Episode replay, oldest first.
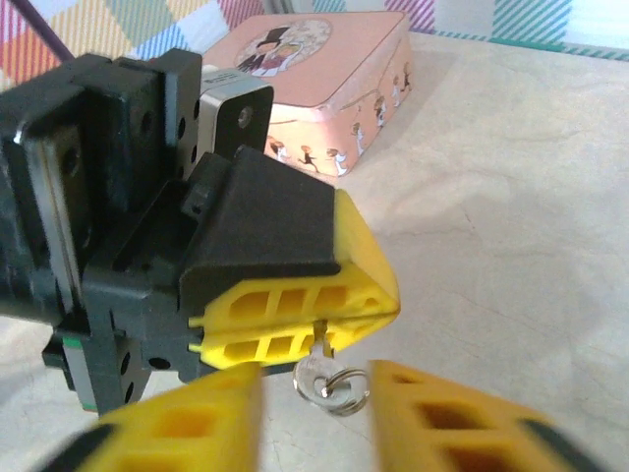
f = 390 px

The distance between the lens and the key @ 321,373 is 10.2 cm.
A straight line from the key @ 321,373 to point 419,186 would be 29.2 cm long.
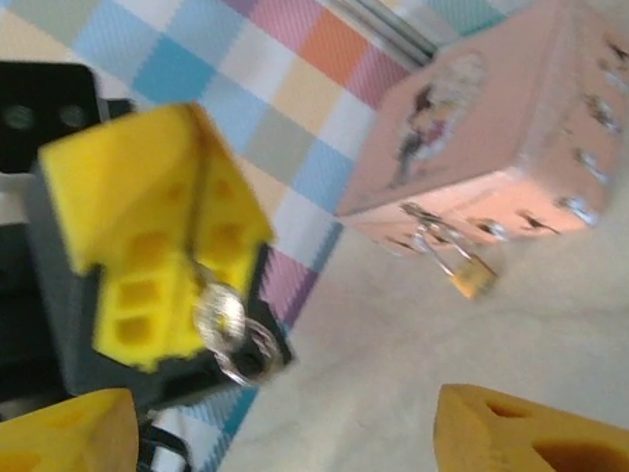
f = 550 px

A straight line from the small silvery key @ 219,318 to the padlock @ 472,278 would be 36.6 cm long.
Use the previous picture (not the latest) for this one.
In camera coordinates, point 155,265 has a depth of 9.0 cm.
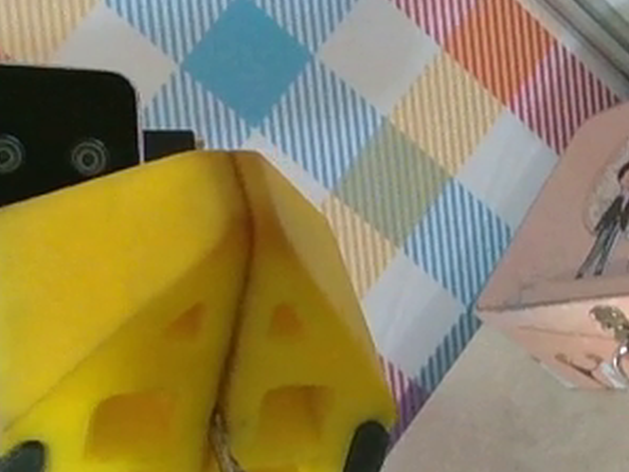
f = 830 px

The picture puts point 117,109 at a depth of 18.5 cm.
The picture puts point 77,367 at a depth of 8.9 cm.
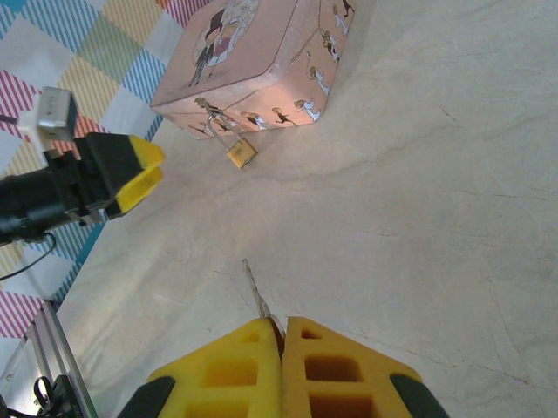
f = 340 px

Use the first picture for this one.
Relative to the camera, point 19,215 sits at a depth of 7.5 cm.
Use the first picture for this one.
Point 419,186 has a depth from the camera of 36.4 cm.
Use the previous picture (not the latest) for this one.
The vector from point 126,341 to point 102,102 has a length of 10.5 cm.
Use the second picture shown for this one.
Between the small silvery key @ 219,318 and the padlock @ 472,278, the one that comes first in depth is the small silvery key.
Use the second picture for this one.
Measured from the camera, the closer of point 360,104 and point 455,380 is point 455,380.
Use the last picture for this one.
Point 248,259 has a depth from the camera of 36.2 cm.
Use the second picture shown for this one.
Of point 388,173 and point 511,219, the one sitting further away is point 388,173.
